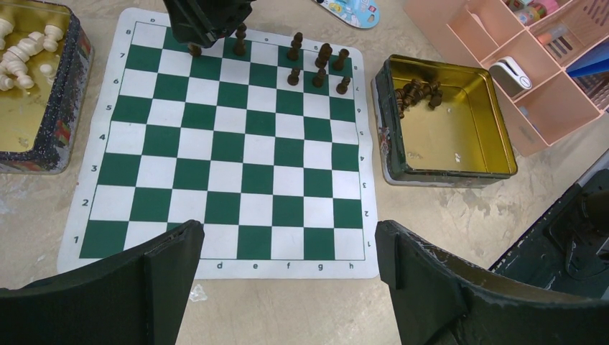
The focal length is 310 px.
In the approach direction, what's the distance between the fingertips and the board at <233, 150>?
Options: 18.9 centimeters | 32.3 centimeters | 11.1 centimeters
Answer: 18.9 centimeters
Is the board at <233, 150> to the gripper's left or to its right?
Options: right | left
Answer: left
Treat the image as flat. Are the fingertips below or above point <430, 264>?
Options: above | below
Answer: above
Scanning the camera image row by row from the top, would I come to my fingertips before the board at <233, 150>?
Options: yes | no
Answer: no
